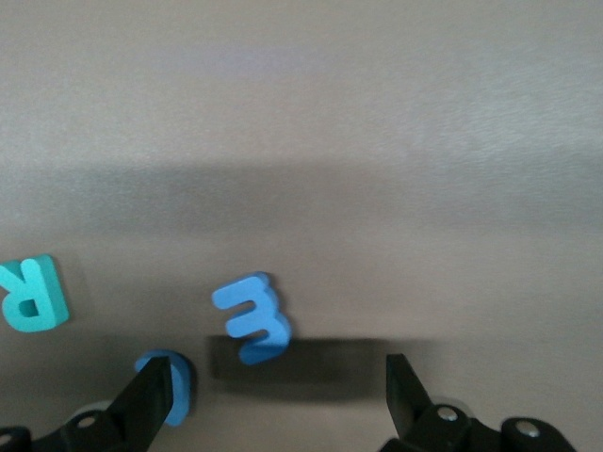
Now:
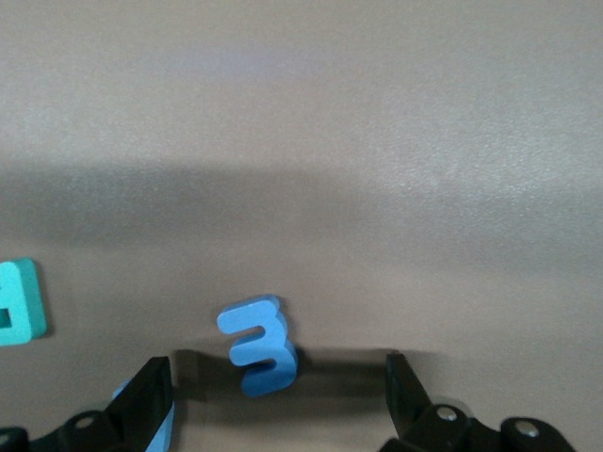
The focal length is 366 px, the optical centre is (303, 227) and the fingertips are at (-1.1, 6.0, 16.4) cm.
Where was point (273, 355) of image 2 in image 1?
[265, 326]
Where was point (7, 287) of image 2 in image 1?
[30, 281]
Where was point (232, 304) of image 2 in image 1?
[225, 282]
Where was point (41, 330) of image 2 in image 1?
[64, 316]
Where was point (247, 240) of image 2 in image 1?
[234, 223]
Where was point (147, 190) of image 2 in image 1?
[141, 185]
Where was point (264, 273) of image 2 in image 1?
[252, 252]
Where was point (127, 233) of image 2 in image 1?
[128, 225]
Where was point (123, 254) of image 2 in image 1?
[127, 245]
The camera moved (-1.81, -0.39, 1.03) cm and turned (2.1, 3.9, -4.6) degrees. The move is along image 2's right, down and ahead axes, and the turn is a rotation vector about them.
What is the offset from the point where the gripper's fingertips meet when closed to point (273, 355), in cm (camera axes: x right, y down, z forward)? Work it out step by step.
In image 1: (265, 326)
Lens distortion: small
With the camera's turn undone = (265, 326) rotated by (-2.1, -3.9, 4.6) degrees = (231, 337)
Shift in x = 231 - 273 = -42 px
Pixels from centre = 231 - 303 = -72 px
Depth = (focal length * move right - pixels from centre * move ahead) / shift = (366 * (-1.81) - (-72) * 1.03) / (-42) = (-662.46 - (-74.16)) / (-42) = -588.3 / (-42) = 14.0 cm
Right of the camera = (x - centre x) * depth / focal length = (273 - 303) * 14.0 / 366 = -1.1 cm
Down from the camera = (y - centre y) * depth / focal length = (355 - 227) * 14.0 / 366 = 4.9 cm
Offset = (right, down, depth) - fingertips = (-1.1, 4.9, 14.0) - (-1.1, 6.0, 16.4) = (0.0, -1.1, -2.4) cm
Between the fingers? maybe
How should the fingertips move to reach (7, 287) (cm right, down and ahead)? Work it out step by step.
In image 1: (30, 281)
Lens distortion: small
With the camera's turn undone = (30, 281) rotated by (-2.1, -3.9, 4.6) degrees = (-17, 274)
Shift in x = -17 - 7 = -24 px
Pixels from centre = -17 - 303 = -320 px
Depth = (focal length * move right - pixels from centre * move ahead) / shift = (366 * (-1.81) - (-320) * 1.03) / (-24) = (-662.46 - (-329.6)) / (-24) = -332.86 / (-24) = 13.9 cm
Right of the camera = (x - centre x) * depth / focal length = (7 - 303) * 13.9 / 366 = -11.2 cm
Down from the camera = (y - centre y) * depth / focal length = (287 - 227) * 13.9 / 366 = 2.3 cm
Offset = (right, down, depth) - fingertips = (-11.2, 2.3, 13.9) - (-1.1, 6.0, 16.4) = (-10.1, -3.7, -2.5) cm
Between the fingers? no
